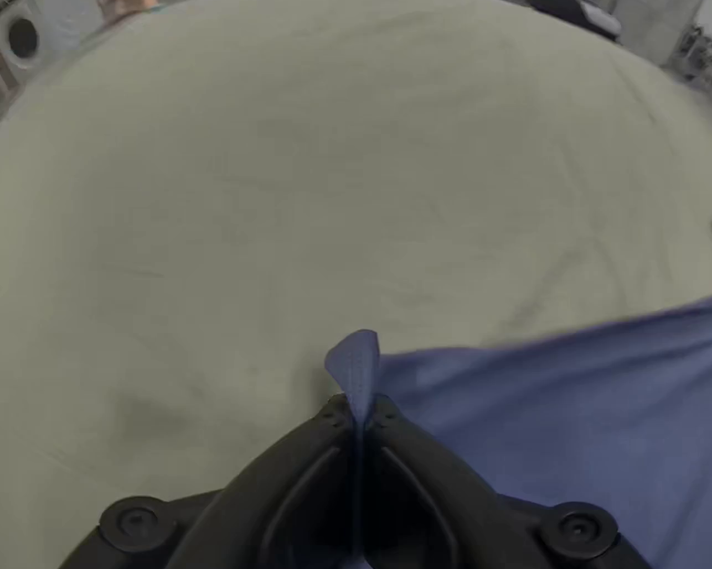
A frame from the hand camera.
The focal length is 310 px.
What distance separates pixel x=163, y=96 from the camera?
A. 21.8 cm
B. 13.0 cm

A

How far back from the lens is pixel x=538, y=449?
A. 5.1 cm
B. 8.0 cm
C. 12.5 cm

C

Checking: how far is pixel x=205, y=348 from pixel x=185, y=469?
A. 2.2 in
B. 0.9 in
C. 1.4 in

A

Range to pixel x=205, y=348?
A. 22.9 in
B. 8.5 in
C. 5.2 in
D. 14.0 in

C

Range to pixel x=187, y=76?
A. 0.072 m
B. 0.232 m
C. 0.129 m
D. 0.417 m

B

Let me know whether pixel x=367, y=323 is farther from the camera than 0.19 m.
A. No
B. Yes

A

